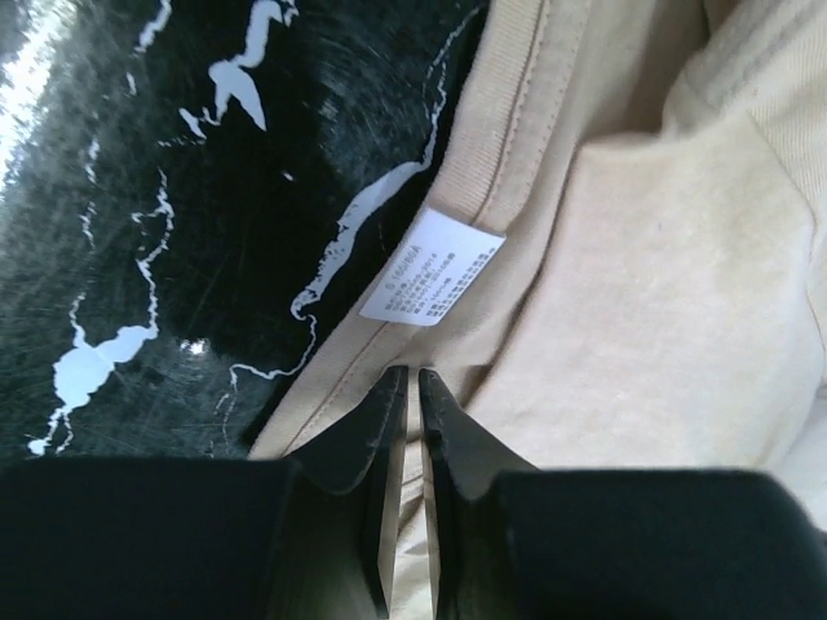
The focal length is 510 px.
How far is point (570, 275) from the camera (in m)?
0.147
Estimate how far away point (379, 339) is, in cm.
13.8
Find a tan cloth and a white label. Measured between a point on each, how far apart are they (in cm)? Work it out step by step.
Tan cloth: at (641, 328), depth ~ 17.1 cm
White label: at (441, 257), depth ~ 12.7 cm
Offset in the image plane ~ 7.3 cm
Depth offset = 17.1 - 12.7 = 4.4 cm
Distance = sqrt(offset in the image plane**2 + depth offset**2) = sqrt(7.3**2 + 4.4**2) = 8.5 cm
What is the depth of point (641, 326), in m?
0.171
